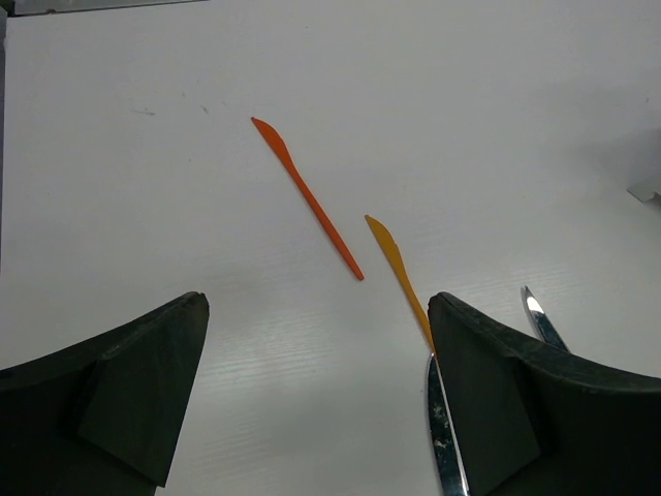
What's the depth of pixel column 260, row 322 in this frame, in cm? Leave out the unit.
=> 33.1
Tell me the distance from the camera to pixel column 94, row 226. Use cm. Leave out the unit.
=> 34.5
Taking 20 cm as the threshold, is pixel column 443, row 402 beyond it from the camera?
=> yes
I want to know how far pixel column 94, row 226 is from pixel column 40, row 285. Use cm. Leave out the unit.
=> 6.2
